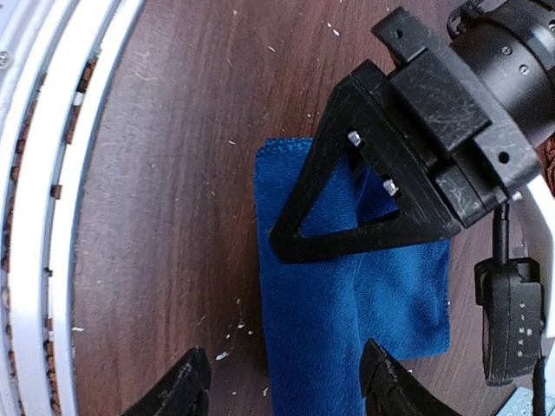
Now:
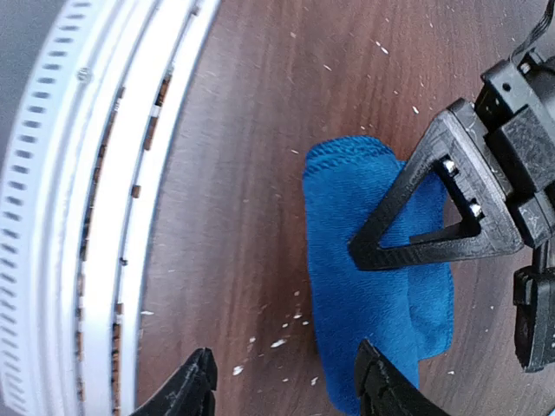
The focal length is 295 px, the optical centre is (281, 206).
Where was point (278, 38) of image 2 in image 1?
[218, 16]
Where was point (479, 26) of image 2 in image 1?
[438, 14]
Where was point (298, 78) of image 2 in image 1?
[238, 60]
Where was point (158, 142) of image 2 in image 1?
[79, 135]
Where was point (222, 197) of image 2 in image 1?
[150, 196]
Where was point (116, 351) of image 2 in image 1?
[52, 371]
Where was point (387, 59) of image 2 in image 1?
[338, 41]
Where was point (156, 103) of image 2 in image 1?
[79, 89]
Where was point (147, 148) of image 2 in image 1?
[69, 142]
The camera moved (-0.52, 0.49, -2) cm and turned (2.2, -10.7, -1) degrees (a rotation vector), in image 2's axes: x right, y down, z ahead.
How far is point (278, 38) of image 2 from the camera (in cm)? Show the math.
Same point in image 1: (218, 16)
Lens distortion: too large to triangulate
Depth ≈ 17.8 cm
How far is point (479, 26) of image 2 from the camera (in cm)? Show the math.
Same point in image 1: (438, 14)
Lens distortion: too large to triangulate
Depth ≈ 20.9 cm
